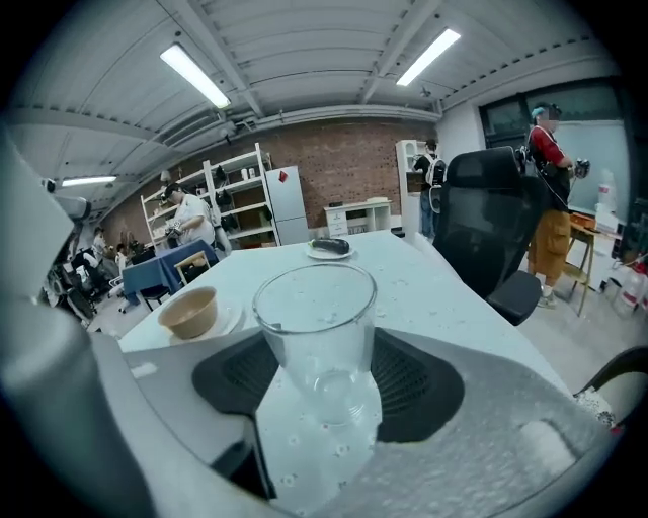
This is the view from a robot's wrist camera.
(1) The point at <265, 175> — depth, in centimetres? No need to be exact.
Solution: 220 centimetres.
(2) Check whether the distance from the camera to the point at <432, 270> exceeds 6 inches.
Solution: Yes
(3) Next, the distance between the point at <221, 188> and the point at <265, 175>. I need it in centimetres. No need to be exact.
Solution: About 81 centimetres, straight-line.
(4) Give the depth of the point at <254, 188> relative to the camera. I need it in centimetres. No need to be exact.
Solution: Around 274 centimetres.
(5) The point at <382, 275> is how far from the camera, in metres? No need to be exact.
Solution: Maybe 0.31 metres.
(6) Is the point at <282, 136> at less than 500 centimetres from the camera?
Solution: Yes
